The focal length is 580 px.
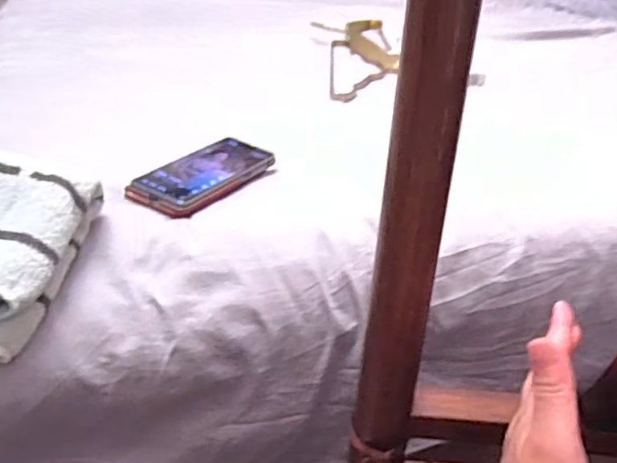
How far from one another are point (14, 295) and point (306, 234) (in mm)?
256

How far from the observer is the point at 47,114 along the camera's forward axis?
815 mm

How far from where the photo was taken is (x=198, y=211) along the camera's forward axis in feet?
1.883

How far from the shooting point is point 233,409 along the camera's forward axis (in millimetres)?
501

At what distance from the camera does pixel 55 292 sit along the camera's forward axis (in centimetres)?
46.2

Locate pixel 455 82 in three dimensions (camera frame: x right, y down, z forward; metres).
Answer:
(0.072, -0.072, 0.282)

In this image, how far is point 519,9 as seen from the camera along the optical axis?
6.481 ft

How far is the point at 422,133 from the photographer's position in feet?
0.957

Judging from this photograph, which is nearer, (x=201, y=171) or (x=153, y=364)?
(x=153, y=364)

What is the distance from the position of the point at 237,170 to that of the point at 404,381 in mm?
325

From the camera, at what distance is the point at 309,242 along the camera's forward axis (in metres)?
0.546

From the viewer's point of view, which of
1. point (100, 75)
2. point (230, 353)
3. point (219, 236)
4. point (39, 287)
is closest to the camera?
point (39, 287)

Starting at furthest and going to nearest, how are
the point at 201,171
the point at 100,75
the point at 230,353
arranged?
the point at 100,75
the point at 201,171
the point at 230,353

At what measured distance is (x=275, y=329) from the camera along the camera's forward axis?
0.502m

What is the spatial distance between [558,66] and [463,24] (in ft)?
3.260

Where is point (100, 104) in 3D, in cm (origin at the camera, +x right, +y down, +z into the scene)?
(-31.5, -19.2, 87.5)

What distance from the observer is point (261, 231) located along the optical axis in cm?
55.4

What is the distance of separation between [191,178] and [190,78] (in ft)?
1.458

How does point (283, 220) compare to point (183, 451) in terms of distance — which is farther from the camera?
point (283, 220)

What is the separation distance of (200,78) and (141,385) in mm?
654

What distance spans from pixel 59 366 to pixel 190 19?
1.083 meters

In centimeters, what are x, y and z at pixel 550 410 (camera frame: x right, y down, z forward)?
(12.2, 9.0, 29.2)

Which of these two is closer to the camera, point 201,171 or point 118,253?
point 118,253
